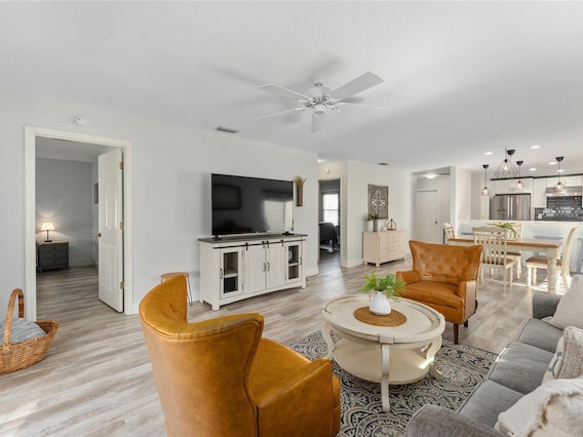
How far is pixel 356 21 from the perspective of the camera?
177 cm

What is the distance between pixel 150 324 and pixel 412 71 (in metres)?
2.61

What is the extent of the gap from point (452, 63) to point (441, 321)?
201cm

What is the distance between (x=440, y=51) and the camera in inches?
82.6

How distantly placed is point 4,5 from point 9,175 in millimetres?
1776

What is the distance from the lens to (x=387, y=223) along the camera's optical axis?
24.8 feet

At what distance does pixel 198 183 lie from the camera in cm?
410

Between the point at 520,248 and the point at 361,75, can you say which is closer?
the point at 361,75

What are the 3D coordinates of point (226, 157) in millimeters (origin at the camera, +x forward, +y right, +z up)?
(4390, -997, 938)

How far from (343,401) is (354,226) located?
4.99m

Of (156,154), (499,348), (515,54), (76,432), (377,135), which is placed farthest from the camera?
(377,135)

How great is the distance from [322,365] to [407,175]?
8031 millimetres

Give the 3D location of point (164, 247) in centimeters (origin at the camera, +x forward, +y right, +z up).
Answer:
(382, -168, -39)

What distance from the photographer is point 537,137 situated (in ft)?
14.7

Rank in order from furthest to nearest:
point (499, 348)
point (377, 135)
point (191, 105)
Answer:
point (377, 135), point (191, 105), point (499, 348)

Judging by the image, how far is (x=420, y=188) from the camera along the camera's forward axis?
8.92 m

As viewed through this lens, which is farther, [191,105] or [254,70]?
[191,105]

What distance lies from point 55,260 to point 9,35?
5453 millimetres

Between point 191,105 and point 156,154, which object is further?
point 156,154

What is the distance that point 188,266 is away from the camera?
403 centimetres

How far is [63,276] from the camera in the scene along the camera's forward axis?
218 inches

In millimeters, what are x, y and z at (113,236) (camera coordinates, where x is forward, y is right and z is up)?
(3728, -2303, -231)

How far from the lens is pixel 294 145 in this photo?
5.02 metres
